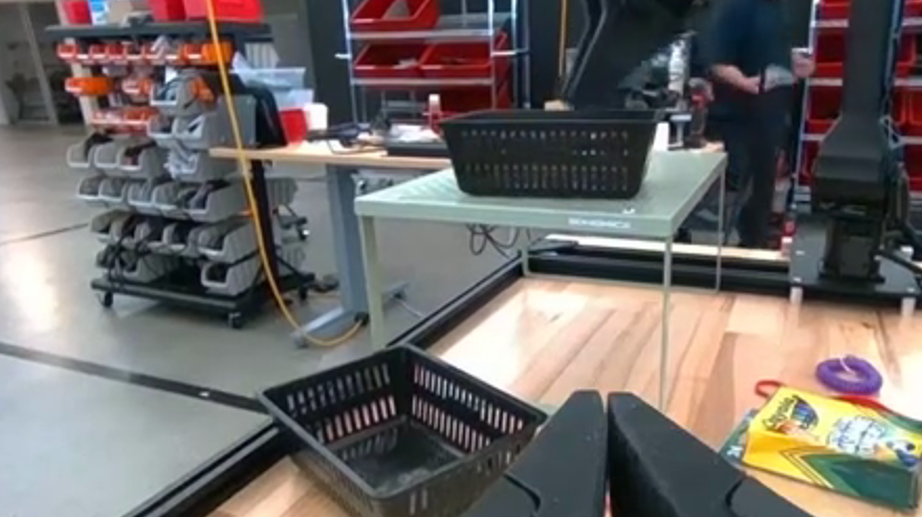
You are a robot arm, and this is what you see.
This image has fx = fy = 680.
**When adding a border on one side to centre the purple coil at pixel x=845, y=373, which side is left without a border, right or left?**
left

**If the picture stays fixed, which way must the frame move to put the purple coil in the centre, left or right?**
right

